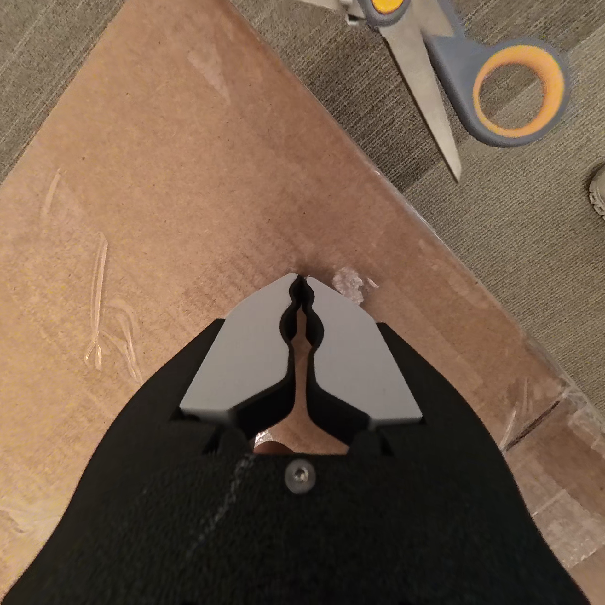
From where the camera stands, is pixel 251,118 or pixel 515,24 closer?
pixel 251,118
Let me know the depth of pixel 46,169. In centimetres, please. Digits only.
14.8
What depth does the camera see pixel 13,48 at in centimetres? Digits only.
50.5
Pixel 307,495: more than 8cm from the lens or not?
nope
Distance of pixel 140,110 from the lens in centimetres? Digits only.
13.8
From the camera, how far is pixel 413,392 in centimetres? Digits only.
7.0
Estimate the true distance between pixel 13,48 and pixel 140,110. In centimetres, please. Digits only.
72.9
How far does pixel 46,169 sit from pixel 413,392 in centimetres? Digits only.
22.1
